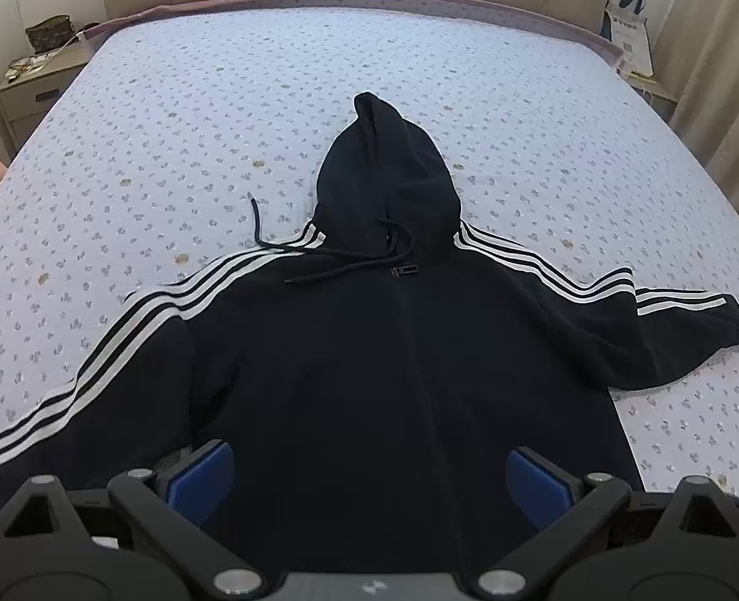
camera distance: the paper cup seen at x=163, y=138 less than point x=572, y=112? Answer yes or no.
I can't see the paper cup here.
How far away from the viewer does the hoodie seen at x=390, y=371 sit? Use a full sentence.
Along the camera's viewing axis, the hoodie seen at x=390, y=371 is 49.4 cm out.
Does the camera see point x=156, y=141 at a greater distance than the bed seen at x=433, y=69? Answer yes or no.
no
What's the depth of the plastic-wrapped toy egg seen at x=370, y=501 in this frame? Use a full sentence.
I can't see the plastic-wrapped toy egg here.
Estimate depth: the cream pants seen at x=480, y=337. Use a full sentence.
I can't see the cream pants here.
Is point x=565, y=167 more in the foreground than point x=513, y=310? Answer yes or no.
no
